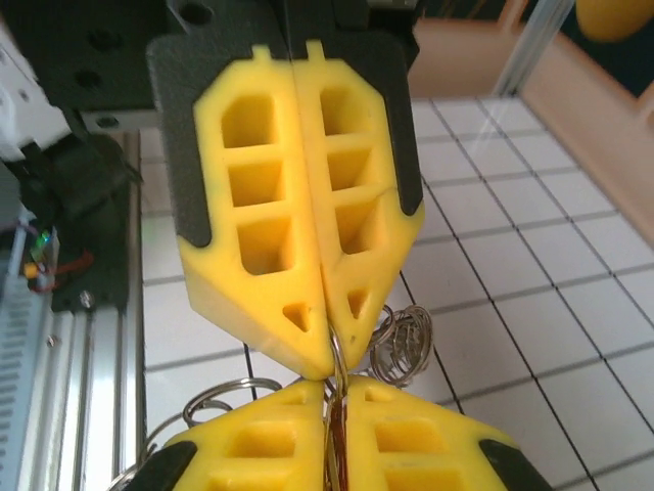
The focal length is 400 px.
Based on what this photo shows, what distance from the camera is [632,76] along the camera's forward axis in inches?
24.76

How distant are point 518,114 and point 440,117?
16.8 centimetres

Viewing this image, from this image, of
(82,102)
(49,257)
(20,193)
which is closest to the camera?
(82,102)

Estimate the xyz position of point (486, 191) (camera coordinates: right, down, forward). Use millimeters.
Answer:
(246, -89, 618)

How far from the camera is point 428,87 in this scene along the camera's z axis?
79.7cm

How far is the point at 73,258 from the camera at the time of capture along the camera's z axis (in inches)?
16.98

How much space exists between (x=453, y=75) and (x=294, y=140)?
83.0 cm

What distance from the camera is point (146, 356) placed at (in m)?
0.40

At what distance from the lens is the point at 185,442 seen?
64mm

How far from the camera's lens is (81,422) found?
0.36 m

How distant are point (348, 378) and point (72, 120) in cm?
10.1

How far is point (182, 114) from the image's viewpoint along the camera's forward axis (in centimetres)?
7.1

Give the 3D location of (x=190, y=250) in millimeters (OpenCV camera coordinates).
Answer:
(-24, 0, 71)

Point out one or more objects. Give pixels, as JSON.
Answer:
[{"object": "grey metal keyring", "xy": [335, 353]}, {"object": "keys", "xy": [336, 455]}]

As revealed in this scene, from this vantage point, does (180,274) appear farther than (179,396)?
Yes

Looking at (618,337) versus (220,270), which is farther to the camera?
(618,337)

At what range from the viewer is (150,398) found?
14.76 inches

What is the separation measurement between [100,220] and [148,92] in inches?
14.25
